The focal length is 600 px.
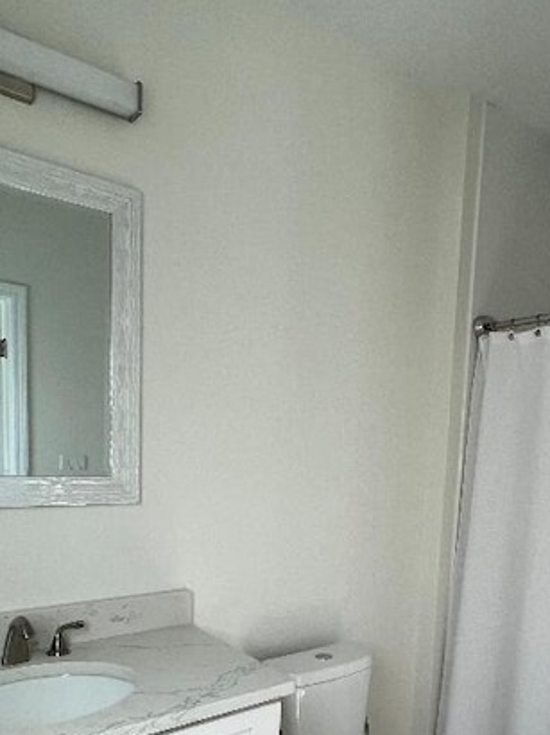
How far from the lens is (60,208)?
1586 millimetres

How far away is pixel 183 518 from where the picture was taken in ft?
5.37

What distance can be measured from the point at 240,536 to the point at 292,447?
0.32m

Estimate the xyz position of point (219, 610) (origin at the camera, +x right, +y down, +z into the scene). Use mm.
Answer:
(-162, 715, 1668)

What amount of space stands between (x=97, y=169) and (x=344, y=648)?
4.67ft

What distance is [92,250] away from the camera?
161 centimetres

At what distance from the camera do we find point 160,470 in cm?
162

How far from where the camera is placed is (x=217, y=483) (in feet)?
5.58

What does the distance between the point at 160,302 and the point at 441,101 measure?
126 cm

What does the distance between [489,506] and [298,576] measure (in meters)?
0.71

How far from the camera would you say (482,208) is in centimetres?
215

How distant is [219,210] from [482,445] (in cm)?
110

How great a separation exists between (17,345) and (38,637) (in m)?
0.68

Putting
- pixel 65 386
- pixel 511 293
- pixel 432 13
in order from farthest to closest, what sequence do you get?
pixel 511 293 → pixel 432 13 → pixel 65 386

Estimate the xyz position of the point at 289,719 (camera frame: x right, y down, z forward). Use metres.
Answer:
(0.03, 0.97, 1.48)

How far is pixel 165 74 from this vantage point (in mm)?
1754

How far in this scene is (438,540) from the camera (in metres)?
2.08

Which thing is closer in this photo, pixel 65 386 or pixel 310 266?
pixel 65 386

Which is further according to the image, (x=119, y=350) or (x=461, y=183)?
(x=461, y=183)

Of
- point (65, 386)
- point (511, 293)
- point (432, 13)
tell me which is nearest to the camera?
point (65, 386)

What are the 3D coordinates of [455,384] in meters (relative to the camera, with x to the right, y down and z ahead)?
(0.65, 0.08, 2.12)

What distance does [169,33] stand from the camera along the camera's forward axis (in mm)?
1774
